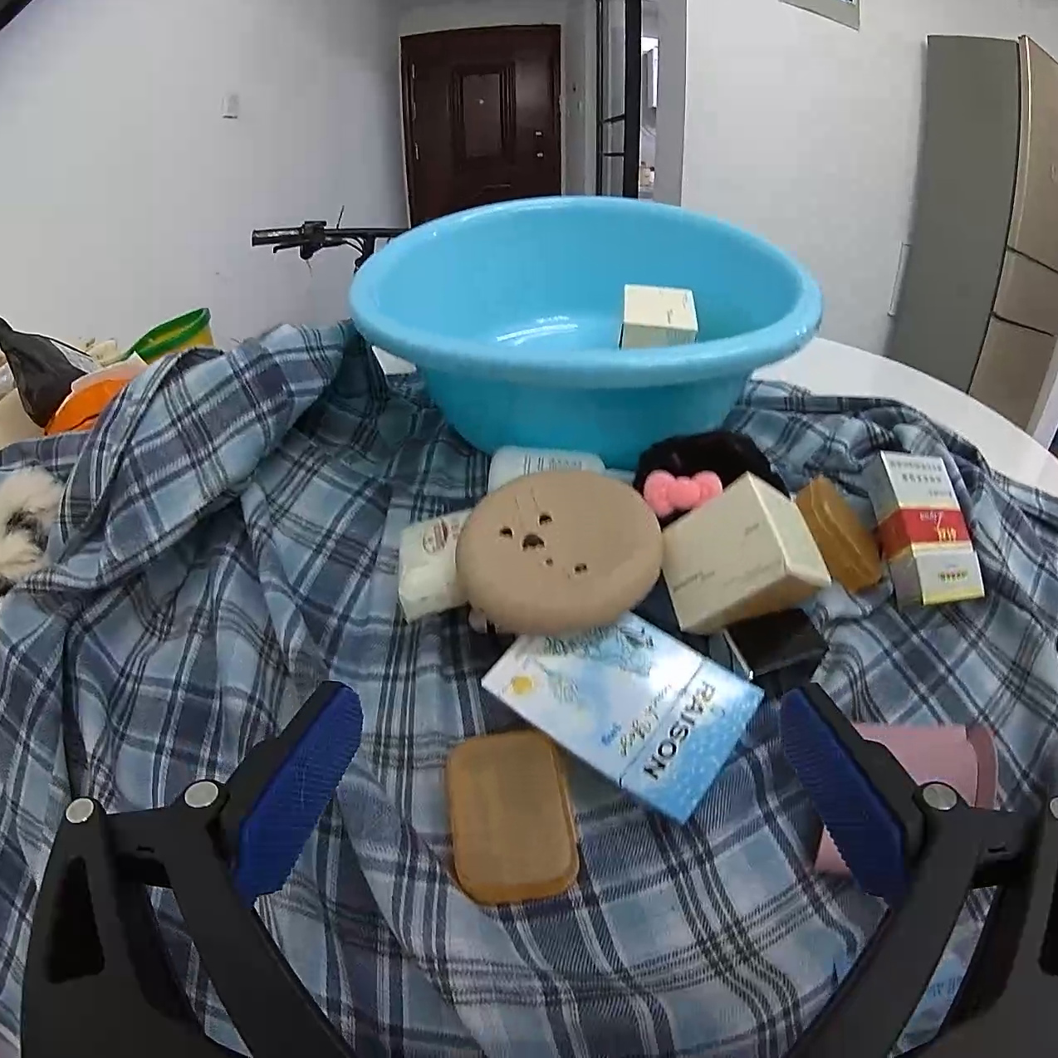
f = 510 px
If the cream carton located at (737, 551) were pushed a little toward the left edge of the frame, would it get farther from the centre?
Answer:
No
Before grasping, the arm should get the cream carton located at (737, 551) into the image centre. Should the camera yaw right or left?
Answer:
Right
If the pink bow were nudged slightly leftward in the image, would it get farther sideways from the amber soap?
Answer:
No
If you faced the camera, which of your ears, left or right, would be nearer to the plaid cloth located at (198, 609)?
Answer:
Right
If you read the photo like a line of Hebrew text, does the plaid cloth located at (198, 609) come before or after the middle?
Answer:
After
